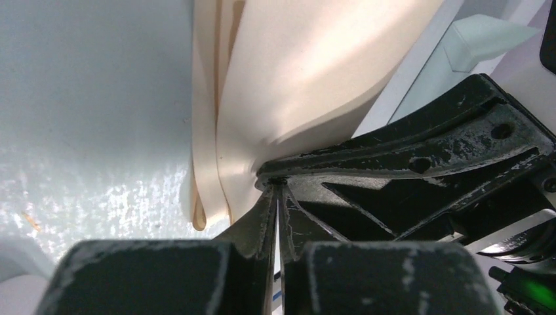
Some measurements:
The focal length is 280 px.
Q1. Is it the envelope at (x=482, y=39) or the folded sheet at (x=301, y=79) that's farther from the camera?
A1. The envelope.

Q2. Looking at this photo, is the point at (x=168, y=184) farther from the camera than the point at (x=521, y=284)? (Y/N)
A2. N.

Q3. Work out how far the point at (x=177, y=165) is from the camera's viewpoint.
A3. Approximately 11.5 cm.

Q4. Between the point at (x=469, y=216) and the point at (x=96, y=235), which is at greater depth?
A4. The point at (x=469, y=216).

